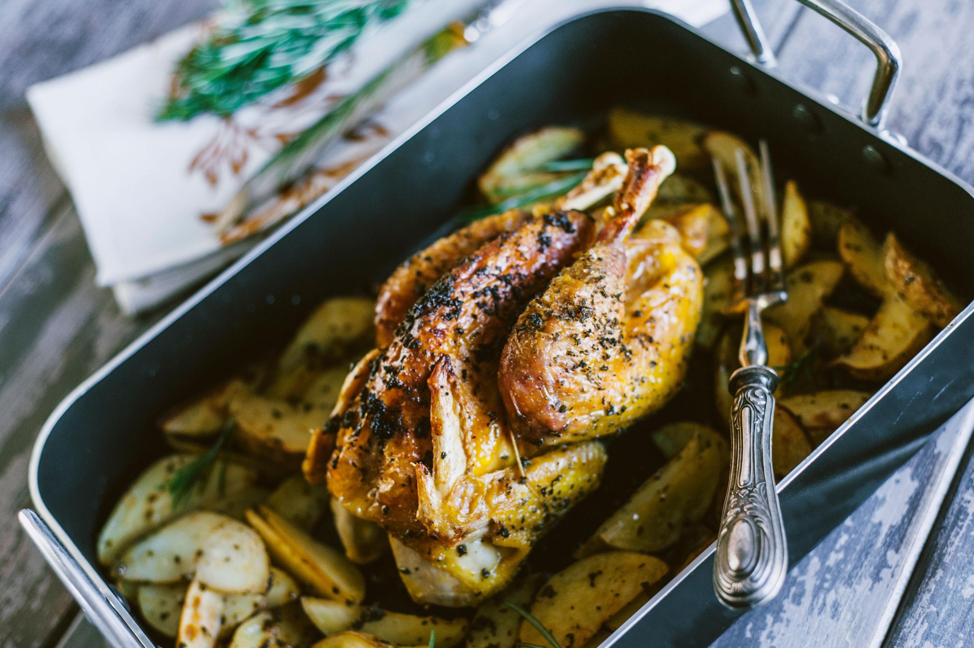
| range the roasted potato at x=160, y=502 to the silver fork at x=753, y=402 | 0.280 m |
| range the roasted whole chicken at x=510, y=376 to the rosemary sprig at x=527, y=196 | 0.176 m |
| range pixel x=580, y=417 to pixel x=119, y=80 | 0.375 m |
| range pixel x=103, y=202 to pixel x=485, y=355 | 0.272 m |
| closer one (the roasted potato at x=160, y=502, the silver fork at x=753, y=402) | the silver fork |
| closest to lens, pixel x=103, y=202 or the roasted whole chicken at x=510, y=376 | the roasted whole chicken at x=510, y=376 |
